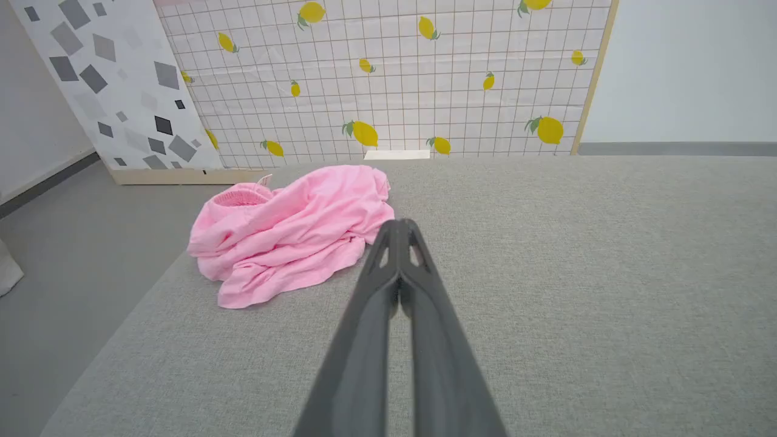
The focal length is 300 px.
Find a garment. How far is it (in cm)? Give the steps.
Position in the image: (274, 238)
Endpoints: (278, 189), (311, 284)
Apparent size = √((311 - 278)² + (284 - 189)²) = 101 px
Physical size ≈ 9.5 cm
Depth = focal length × physical size / apparent size = 300 × 9.5 / 101 = 28.2 cm
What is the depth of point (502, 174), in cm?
41.4
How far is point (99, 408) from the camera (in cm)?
21.9
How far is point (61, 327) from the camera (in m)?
0.712
